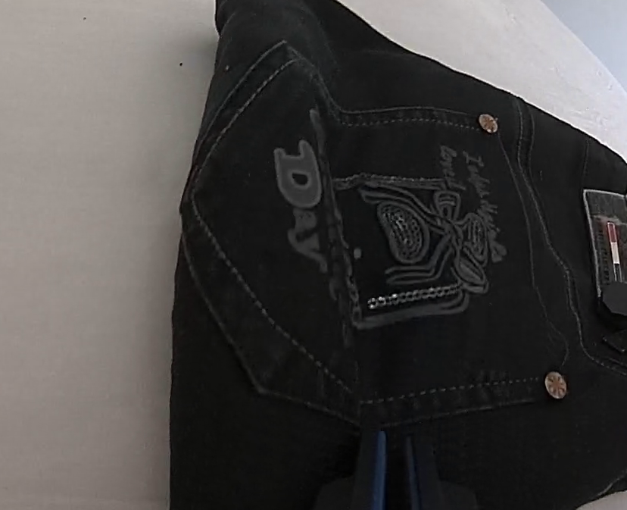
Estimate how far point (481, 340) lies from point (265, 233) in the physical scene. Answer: Straight line: 79 millimetres.
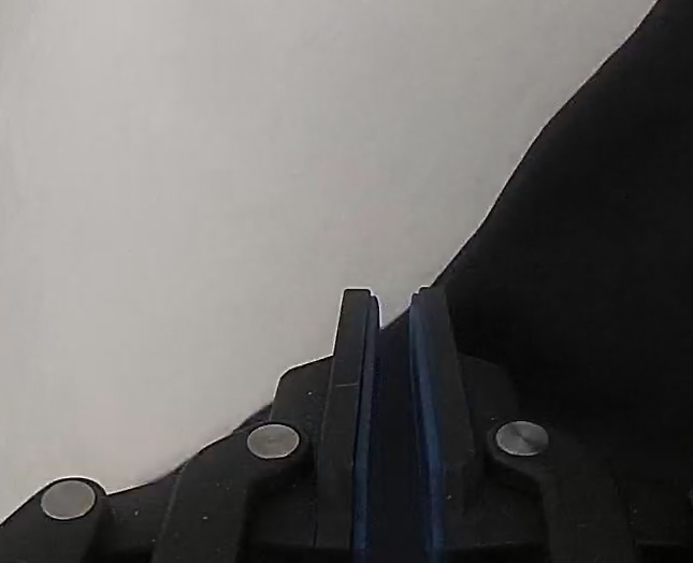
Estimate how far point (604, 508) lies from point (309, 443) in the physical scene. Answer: Straight line: 35 millimetres.
